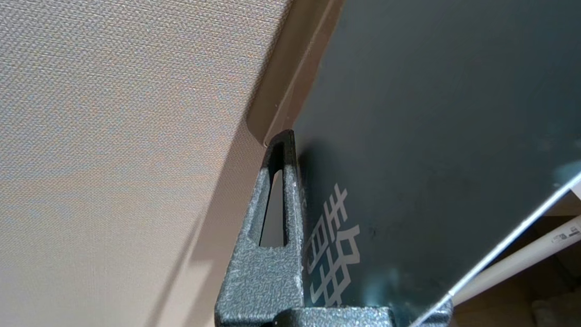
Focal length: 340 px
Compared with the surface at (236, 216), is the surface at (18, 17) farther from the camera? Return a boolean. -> False
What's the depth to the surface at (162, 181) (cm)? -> ~21.2cm.
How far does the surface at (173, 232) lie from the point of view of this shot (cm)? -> ~26.3cm.
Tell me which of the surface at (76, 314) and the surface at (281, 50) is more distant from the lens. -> The surface at (76, 314).
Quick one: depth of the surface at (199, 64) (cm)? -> ~15.6cm.
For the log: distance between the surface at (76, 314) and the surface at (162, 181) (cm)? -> ~22.2cm.
